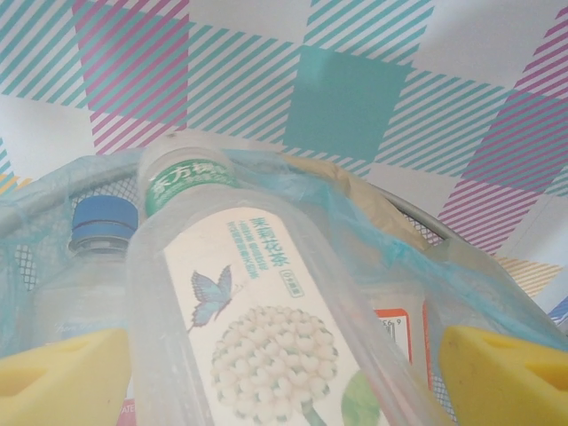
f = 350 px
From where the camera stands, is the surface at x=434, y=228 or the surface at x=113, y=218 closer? The closer one is the surface at x=113, y=218.
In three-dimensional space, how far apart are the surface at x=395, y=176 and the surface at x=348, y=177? Just about 12.9 cm.
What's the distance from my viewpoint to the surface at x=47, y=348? 7.8 cm or so.
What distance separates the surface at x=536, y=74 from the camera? Roughly 27.4 cm.
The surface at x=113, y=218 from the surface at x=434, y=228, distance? Estimated: 18.0 cm.
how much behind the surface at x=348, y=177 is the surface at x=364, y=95 By about 6.3 cm.
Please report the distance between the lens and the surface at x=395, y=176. Its depth is about 33.6 cm.
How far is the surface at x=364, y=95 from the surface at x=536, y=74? Just about 13.5 cm.
